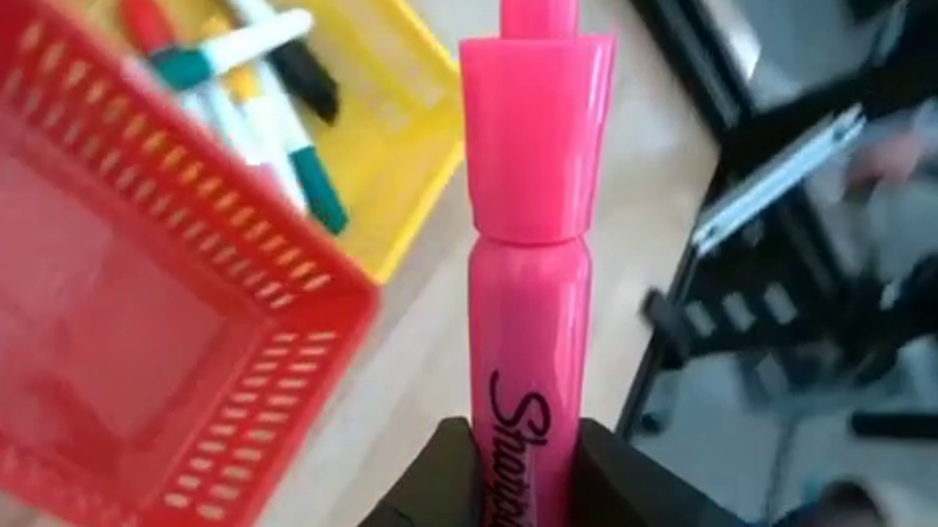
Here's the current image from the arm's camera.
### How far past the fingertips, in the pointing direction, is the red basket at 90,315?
Around 11.1 cm

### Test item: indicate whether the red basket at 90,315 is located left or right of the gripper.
Left

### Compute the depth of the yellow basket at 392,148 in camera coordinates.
Around 30.9 cm

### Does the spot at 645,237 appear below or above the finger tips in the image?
Above

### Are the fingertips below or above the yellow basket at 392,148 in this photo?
Below

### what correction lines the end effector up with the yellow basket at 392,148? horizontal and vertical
Left: 4.2 cm and up: 3.2 cm

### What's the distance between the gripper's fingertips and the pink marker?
Around 6.1 cm

